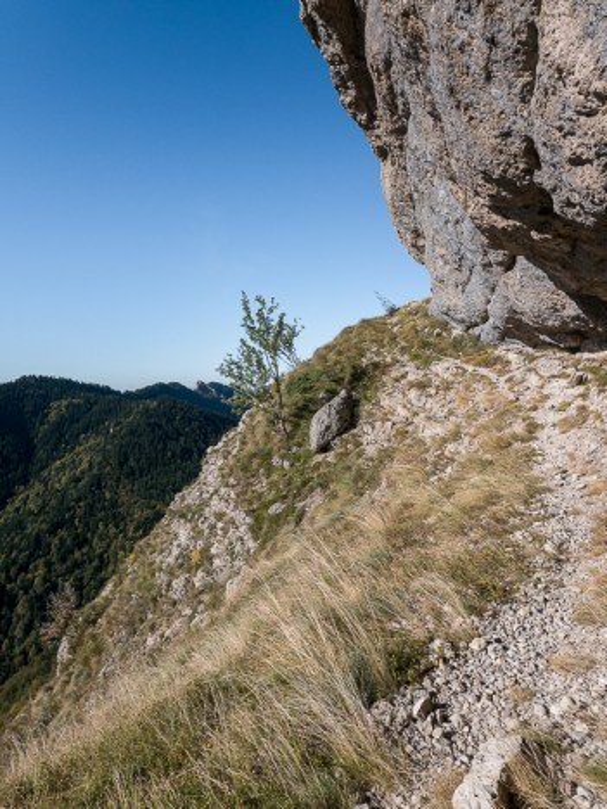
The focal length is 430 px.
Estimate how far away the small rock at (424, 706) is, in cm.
441.4
